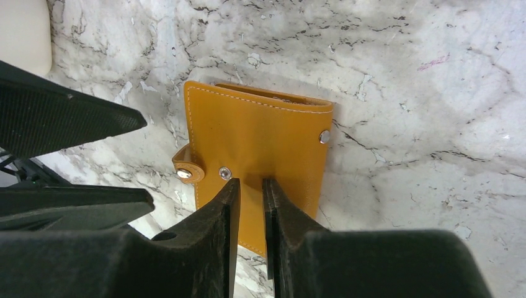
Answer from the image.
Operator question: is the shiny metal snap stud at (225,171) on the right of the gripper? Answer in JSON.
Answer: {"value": false}
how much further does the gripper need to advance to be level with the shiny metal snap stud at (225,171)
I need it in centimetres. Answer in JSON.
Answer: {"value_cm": 1}
